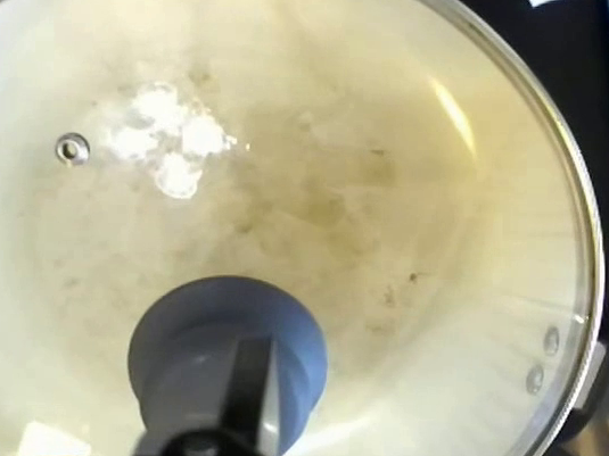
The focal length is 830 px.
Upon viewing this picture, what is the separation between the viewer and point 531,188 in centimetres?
30.3

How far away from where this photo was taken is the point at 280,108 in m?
0.334

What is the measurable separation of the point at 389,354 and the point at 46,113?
177 millimetres

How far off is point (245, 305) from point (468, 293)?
0.443ft

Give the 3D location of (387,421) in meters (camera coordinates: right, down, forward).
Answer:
(0.039, 0.090, 0.380)

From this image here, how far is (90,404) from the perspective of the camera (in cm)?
36.9

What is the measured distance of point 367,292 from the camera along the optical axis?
14.39 inches

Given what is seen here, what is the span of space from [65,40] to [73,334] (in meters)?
0.126

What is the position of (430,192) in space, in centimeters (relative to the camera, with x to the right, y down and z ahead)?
(5.3, -1.5, 34.9)

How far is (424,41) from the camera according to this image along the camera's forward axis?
290 millimetres

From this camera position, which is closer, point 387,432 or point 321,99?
point 321,99

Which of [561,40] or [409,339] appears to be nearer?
[561,40]

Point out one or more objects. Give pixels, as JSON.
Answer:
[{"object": "knob", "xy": [224, 331]}]

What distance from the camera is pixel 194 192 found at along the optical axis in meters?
0.344

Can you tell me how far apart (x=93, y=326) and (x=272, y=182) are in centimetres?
10.0

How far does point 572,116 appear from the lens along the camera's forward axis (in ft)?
1.138

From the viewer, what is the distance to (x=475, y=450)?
0.341 meters
